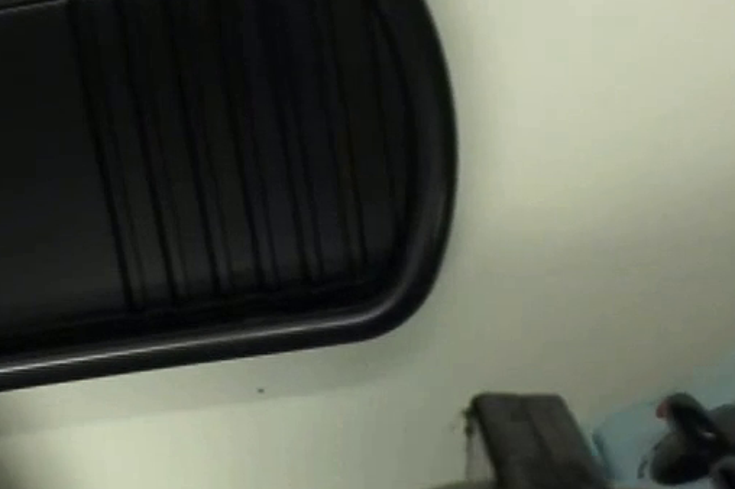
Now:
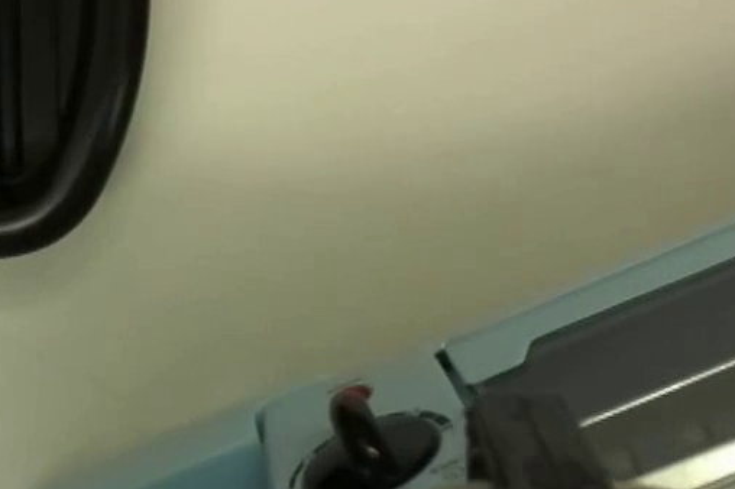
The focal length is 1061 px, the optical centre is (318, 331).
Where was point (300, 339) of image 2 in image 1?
[618, 372]
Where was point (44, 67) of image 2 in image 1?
[378, 187]
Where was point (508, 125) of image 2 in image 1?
out of view
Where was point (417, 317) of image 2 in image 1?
[722, 331]
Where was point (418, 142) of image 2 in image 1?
[695, 186]
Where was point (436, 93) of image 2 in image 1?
[704, 142]
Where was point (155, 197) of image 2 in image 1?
[478, 273]
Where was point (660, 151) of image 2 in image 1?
out of view
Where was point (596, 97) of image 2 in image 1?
out of view
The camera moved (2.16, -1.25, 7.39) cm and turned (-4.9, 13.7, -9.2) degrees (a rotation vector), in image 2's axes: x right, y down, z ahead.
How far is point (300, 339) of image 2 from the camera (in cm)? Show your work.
Match in image 1: (618, 372)
Lens distortion: small
Without the rotation = (618, 372) rotated by (4.9, -13.7, 9.2) degrees = (355, 307)
Shift in x = 355 - 300 = 55 px
Pixels from centre = 355 - 318 = 37 px
Depth = (focal length * move right - pixels from centre * move ahead) / shift = (1061 * 2.16 - 37 * 7.39) / 55 = (2291.76 - 273.43) / 55 = 2018.33 / 55 = 36.7 cm
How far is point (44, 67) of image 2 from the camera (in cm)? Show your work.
Match in image 1: (378, 187)
Lens distortion: small
Without the rotation = (378, 187) rotated by (4.9, -13.7, 9.2) degrees = (153, 82)
Shift in x = 153 - 44 = 109 px
Pixels from centre = 153 - 318 = -165 px
Depth = (focal length * move right - pixels from centre * move ahead) / shift = (1061 * 2.16 - (-165) * 7.39) / 109 = (2291.76 - (-1219.35)) / 109 = 3511.11 / 109 = 32.2 cm
